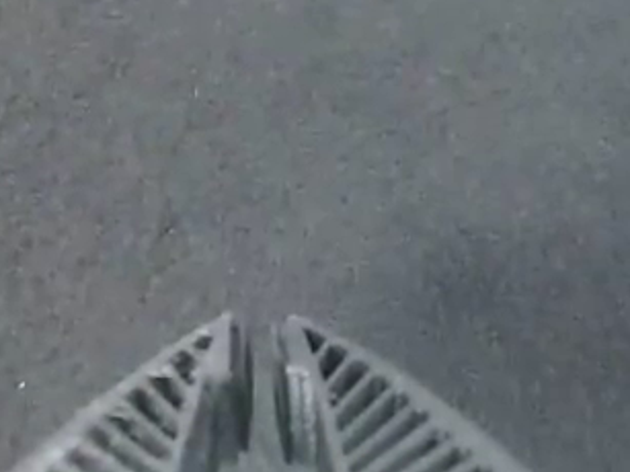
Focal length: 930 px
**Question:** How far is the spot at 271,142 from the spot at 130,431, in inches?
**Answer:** 4.2 in

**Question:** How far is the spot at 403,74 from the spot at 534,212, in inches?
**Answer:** 1.7 in

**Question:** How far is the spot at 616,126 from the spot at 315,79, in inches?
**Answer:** 2.7 in

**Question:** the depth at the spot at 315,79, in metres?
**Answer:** Looks like 0.213 m.

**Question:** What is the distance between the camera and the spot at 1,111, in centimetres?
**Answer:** Its depth is about 21.3 cm.

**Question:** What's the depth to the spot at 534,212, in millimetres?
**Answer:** Around 198 mm.

